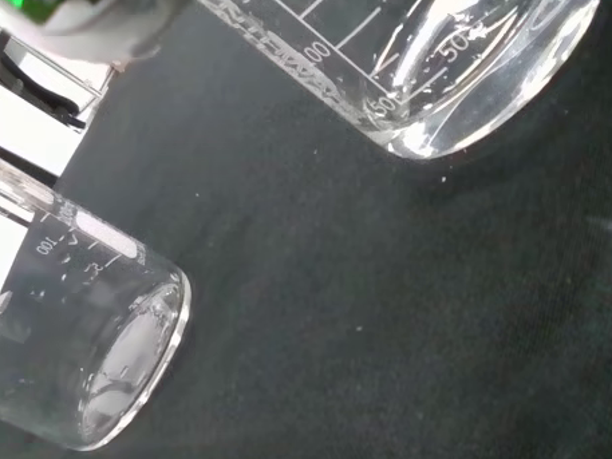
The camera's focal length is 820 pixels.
For the surface at (119, 181) and the surface at (567, 454), which is farther from the camera? Tell me briefly. Answer: The surface at (119, 181) is deeper.
For the surface at (71, 107) and the surface at (107, 391), which is farther from the camera? Tell me briefly. Answer: The surface at (71, 107) is deeper.
For the surface at (407, 143) and the surface at (607, 372), which is farther from the camera? Tell me briefly. Answer: The surface at (407, 143) is deeper.
Distance from camera to the surface at (360, 51): does it exceed 0.1m? Answer: Yes
Length of the straight line joining the surface at (107, 391) and the surface at (360, 51)? No need to be exact. Tell me briefly. Answer: It's about 0.13m.
What's the length of the vector from the surface at (407, 143) to the surface at (607, 372)? No need to be exact. Tell me briefly. Answer: Roughly 0.08m in a straight line.
